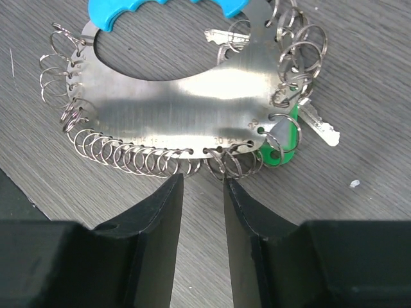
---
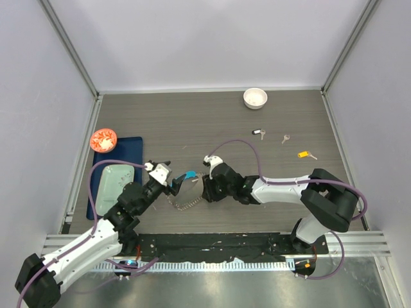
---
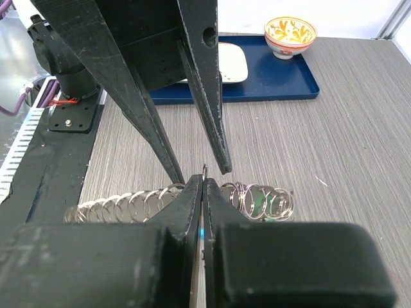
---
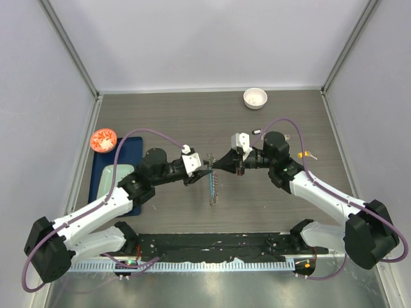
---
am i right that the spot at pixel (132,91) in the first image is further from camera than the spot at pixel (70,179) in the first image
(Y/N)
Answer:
N
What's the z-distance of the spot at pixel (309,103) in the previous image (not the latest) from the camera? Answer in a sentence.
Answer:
From where the picture was taken, the spot at pixel (309,103) in the previous image (not the latest) is about 50.6 cm away.
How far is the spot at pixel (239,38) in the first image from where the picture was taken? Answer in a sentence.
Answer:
The spot at pixel (239,38) in the first image lies at roughly 14.5 cm from the camera.
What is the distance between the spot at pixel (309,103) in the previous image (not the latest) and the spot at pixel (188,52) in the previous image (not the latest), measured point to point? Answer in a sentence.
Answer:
The spot at pixel (309,103) in the previous image (not the latest) and the spot at pixel (188,52) in the previous image (not the latest) sit about 43.5 cm from each other.
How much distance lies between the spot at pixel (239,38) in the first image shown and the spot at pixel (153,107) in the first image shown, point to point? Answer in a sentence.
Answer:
Taking depth into account, the spot at pixel (239,38) in the first image shown and the spot at pixel (153,107) in the first image shown are 6.9 cm apart.
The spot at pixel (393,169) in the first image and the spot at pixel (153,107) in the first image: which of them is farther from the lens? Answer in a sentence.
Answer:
Of the spot at pixel (393,169) in the first image and the spot at pixel (153,107) in the first image, the camera is farther from the spot at pixel (153,107) in the first image.
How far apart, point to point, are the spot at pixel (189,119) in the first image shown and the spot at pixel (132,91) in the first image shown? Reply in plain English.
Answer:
Straight-line distance, the spot at pixel (189,119) in the first image shown to the spot at pixel (132,91) in the first image shown: 4.8 cm.
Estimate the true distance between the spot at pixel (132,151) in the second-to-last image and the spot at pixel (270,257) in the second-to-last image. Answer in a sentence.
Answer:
distance from the spot at pixel (132,151) in the second-to-last image to the spot at pixel (270,257) in the second-to-last image is roughly 40.4 cm
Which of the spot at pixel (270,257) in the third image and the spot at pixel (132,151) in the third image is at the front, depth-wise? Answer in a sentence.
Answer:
Measured from the camera, the closer of the spot at pixel (270,257) in the third image and the spot at pixel (132,151) in the third image is the spot at pixel (270,257) in the third image.
